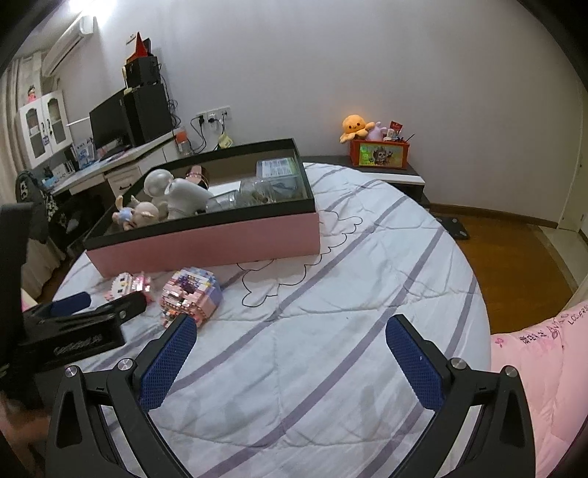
<question>Which one is closer to the lens, the surface at (447, 150) or the surface at (175, 388), in this image?</question>
<answer>surface at (175, 388)</answer>
<question>Please report the distance between the lens and the surface at (363, 227). In m, please. Digits only.</question>
<answer>0.240</answer>
<question>Which is closest to the camera between the surface at (261, 261) and the surface at (325, 105)?</question>
<answer>surface at (261, 261)</answer>
<question>The surface at (218, 68) or the surface at (136, 91), which one's closer?</question>
<answer>surface at (136, 91)</answer>
<question>Let me check the distance from the surface at (175, 388) to the surface at (447, 150). In m, please. Digits only.</question>
<answer>1.737</answer>
